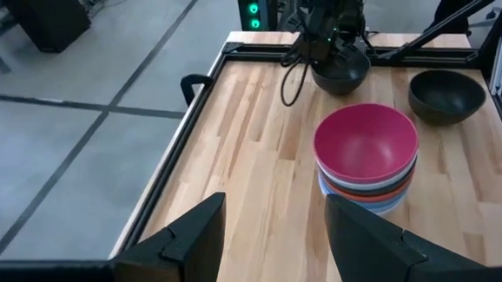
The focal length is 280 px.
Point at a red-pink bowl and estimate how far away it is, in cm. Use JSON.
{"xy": [366, 135], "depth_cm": 47.9}
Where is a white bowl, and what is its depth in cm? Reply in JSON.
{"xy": [367, 186], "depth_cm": 39.0}
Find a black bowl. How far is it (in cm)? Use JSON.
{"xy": [446, 95], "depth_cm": 65.9}
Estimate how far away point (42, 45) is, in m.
2.977
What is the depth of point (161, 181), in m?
0.632
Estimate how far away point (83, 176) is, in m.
1.853
